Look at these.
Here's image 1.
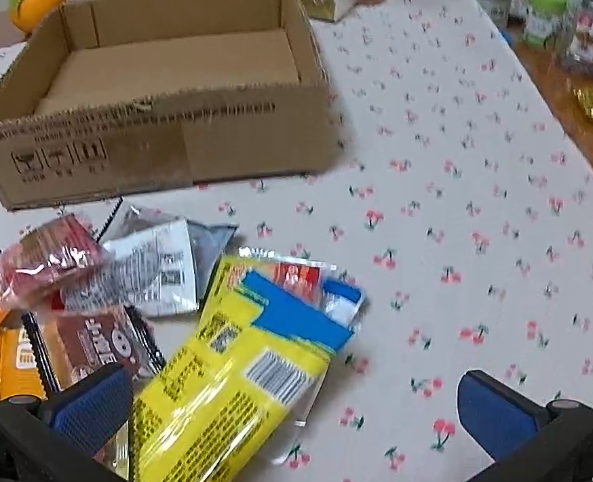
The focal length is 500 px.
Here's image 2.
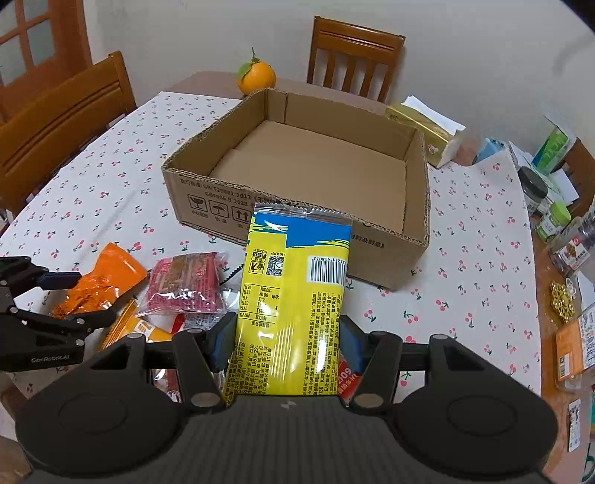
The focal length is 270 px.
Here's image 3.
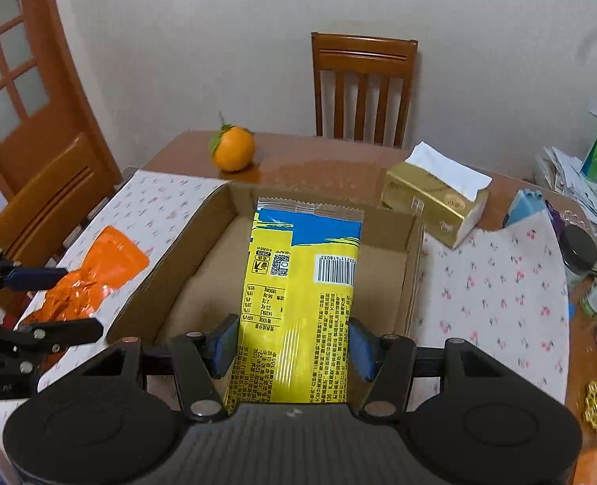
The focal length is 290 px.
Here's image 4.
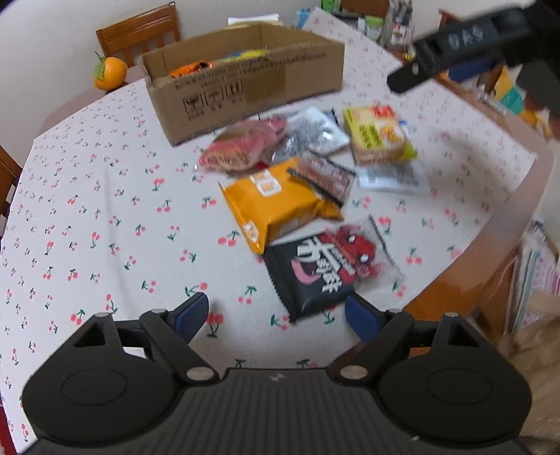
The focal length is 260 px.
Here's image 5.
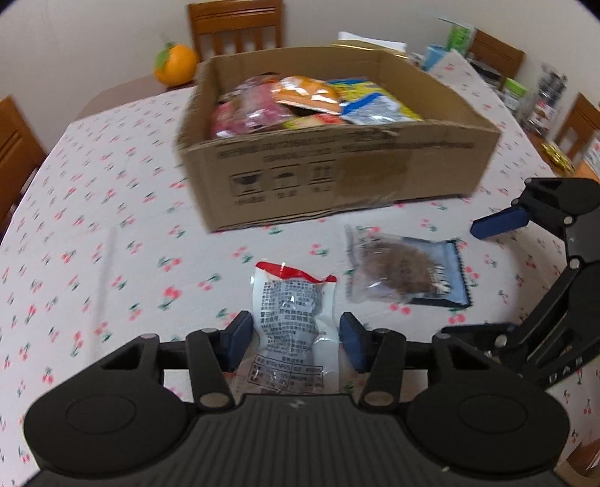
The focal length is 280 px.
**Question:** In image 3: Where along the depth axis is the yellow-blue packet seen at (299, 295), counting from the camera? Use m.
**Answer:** around 0.142 m

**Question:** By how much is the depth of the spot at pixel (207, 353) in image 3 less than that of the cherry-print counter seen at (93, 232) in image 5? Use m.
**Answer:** 0.112 m

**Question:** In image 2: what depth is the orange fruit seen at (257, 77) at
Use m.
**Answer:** around 0.468 m

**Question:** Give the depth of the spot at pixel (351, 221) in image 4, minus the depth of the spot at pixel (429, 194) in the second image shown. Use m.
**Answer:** -0.046 m

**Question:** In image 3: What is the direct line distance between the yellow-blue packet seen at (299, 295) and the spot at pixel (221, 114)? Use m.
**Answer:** around 1.431 m

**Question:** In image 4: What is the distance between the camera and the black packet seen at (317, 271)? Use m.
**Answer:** around 0.163 m

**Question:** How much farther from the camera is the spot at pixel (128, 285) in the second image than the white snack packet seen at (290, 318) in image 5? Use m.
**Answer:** 0.078 m

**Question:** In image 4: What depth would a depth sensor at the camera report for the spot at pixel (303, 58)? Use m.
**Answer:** around 0.262 m

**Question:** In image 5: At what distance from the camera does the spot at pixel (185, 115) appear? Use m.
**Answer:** around 0.167 m

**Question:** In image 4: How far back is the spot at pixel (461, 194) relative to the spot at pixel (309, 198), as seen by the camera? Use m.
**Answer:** around 0.034 m

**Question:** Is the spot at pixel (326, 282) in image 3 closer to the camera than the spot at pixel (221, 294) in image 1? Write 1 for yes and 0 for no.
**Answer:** 1

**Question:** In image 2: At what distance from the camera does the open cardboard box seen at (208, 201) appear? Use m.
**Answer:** around 0.249 m

